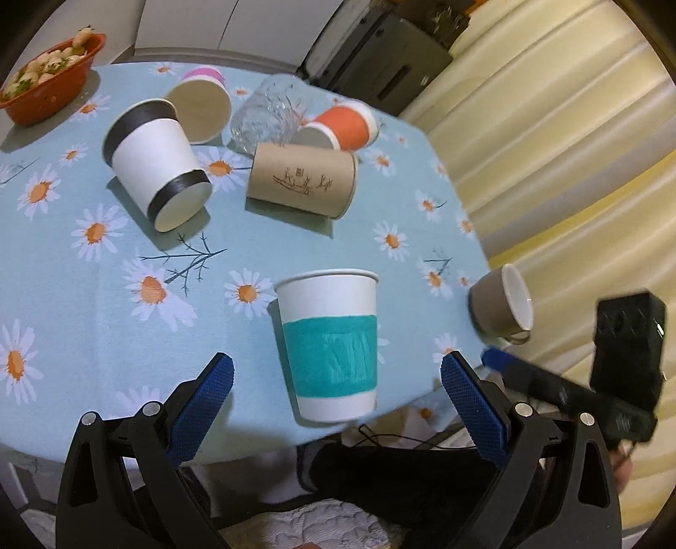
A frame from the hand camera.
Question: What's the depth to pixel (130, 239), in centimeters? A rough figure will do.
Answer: 15 cm

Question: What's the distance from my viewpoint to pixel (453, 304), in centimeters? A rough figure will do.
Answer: 32 cm

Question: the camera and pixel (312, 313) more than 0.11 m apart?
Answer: yep

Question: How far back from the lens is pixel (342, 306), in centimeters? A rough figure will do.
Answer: 15 cm

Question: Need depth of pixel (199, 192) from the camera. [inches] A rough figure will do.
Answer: 6 in

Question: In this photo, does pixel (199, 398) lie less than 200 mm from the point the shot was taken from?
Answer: yep

